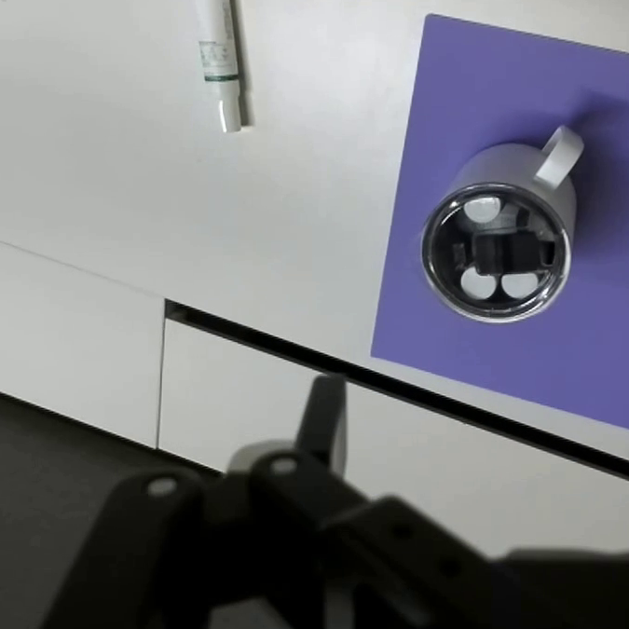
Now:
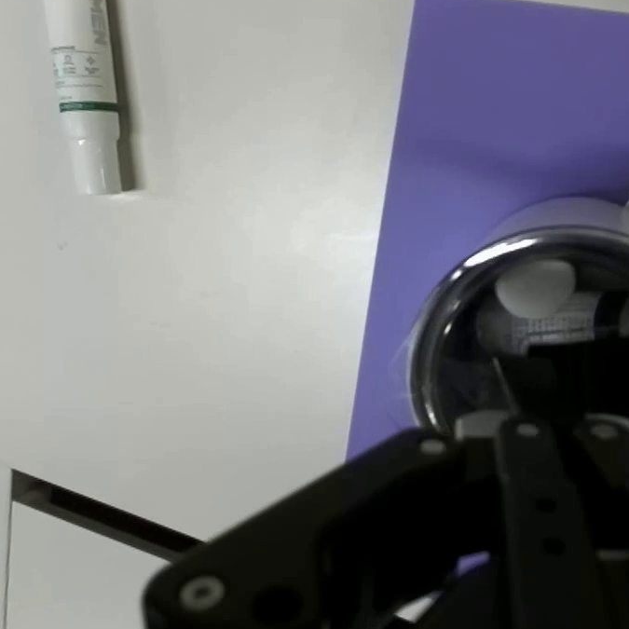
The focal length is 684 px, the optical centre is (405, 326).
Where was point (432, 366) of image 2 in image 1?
[433, 245]
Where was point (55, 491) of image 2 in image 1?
[189, 312]
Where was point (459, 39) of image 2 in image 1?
[450, 46]
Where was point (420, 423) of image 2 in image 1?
[427, 273]
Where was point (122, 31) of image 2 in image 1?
[239, 27]
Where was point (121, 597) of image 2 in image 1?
[237, 376]
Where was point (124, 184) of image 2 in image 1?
[242, 123]
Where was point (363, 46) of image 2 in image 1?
[392, 46]
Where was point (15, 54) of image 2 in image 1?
[167, 37]
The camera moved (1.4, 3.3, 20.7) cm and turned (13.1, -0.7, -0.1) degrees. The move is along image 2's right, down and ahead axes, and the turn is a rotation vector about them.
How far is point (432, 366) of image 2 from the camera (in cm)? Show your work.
In image 1: (433, 245)
Lens distortion: small
Without the rotation = (433, 245) rotated by (-13.1, 0.7, 0.1) degrees = (441, 402)
Disparity in y = 402 - 366 = 36 px
Pixels from centre = 402 - 326 = 76 px
Depth = (focal length · move down - pixels from centre · move ahead) / disparity = (684 · 3.3 - 76 · 20.7) / 36 = (2257.2 - 1573.2) / 36 = 684 / 36 = 19.0 cm
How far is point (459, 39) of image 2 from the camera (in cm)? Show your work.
In image 1: (450, 46)
Lens distortion: small
Without the rotation = (450, 46) rotated by (-13.1, 0.7, 0.1) degrees = (456, 216)
Disparity in y = 216 - 39 = 177 px
Pixels from centre = 216 - 326 = -110 px
Depth = (focal length · move down - pixels from centre · move ahead) / disparity = (684 · 3.3 - (-110) · 20.7) / 177 = (2257.2 - (-2277)) / 177 = 4534.2 / 177 = 25.6 cm
